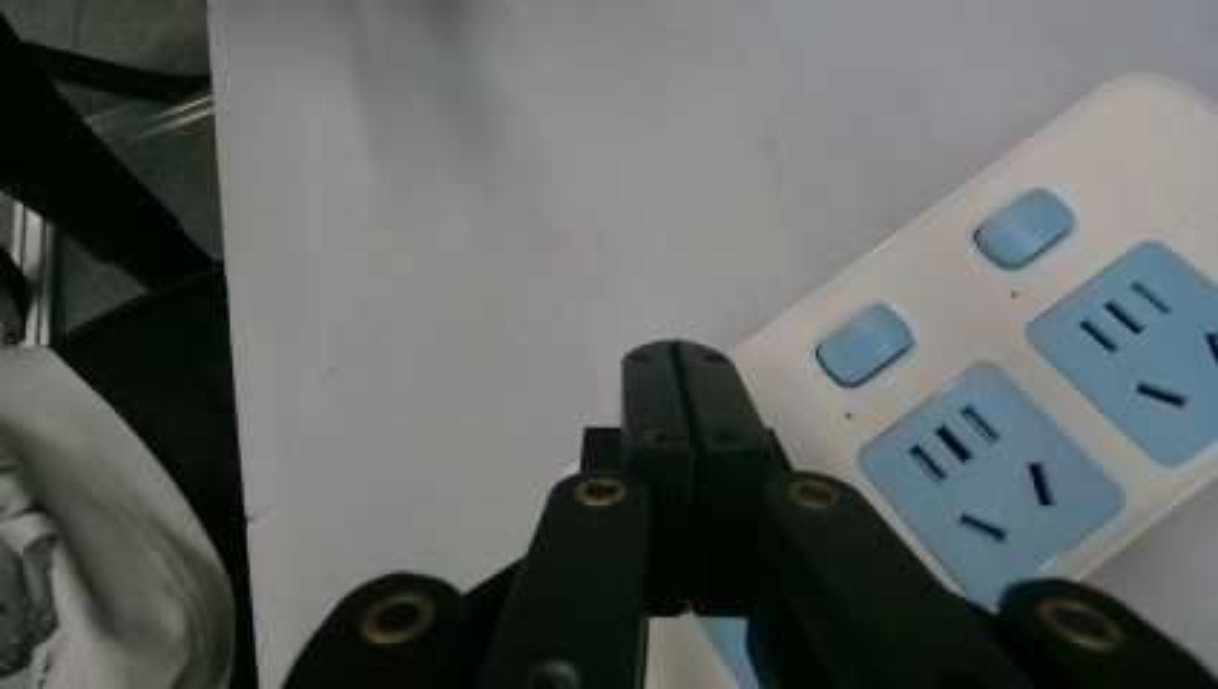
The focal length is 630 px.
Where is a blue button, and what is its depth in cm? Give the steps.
Location: (1032, 222)
Edge pixels: (986, 257), (1062, 201)
Size in pixels = √((1062 - 986)² + (257 - 201)²) = 94 px
True size ≈ 1.9 cm
Depth = focal length · true size / size in pixels = 630 · 1.9 / 94 = 12.7 cm
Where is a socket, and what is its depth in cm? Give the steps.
Location: (986, 480)
Edge pixels: (919, 538), (1056, 425)
Size in pixels = √((1056 - 919)² + (538 - 425)²) = 178 px
True size ≈ 3.4 cm
Depth = focal length · true size / size in pixels = 630 · 3.4 / 178 = 12.0 cm
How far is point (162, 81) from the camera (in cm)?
119.6
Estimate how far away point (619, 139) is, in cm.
19.1
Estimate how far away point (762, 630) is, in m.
0.07
